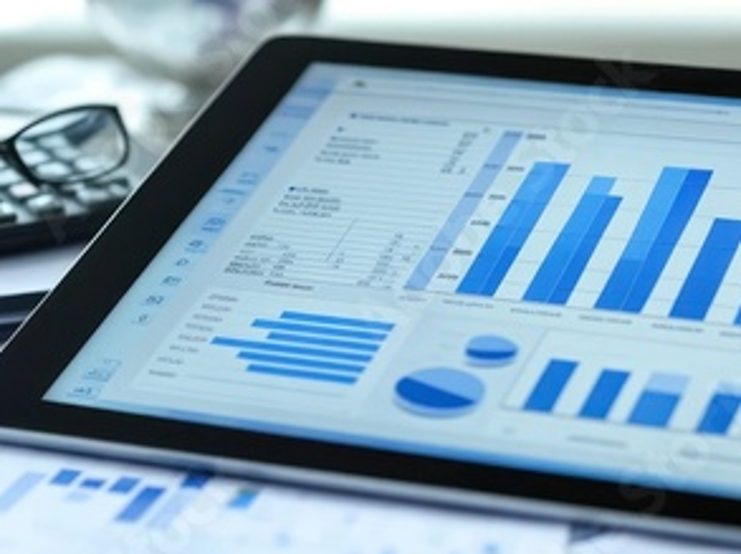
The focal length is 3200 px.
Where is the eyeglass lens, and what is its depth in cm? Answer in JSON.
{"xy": [72, 145], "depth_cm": 105.2}
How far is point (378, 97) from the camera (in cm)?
94.2
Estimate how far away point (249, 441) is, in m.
0.843
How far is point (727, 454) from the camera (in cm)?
81.6
